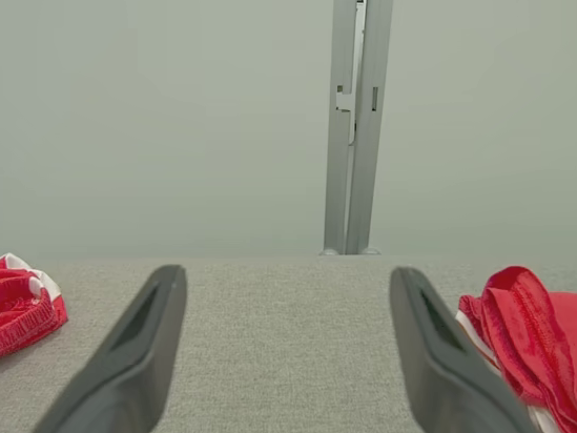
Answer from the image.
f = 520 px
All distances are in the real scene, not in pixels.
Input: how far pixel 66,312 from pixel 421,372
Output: 38.1 cm
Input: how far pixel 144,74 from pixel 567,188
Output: 69.4 cm
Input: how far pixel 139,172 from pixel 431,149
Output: 45.9 cm
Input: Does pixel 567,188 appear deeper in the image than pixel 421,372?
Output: yes
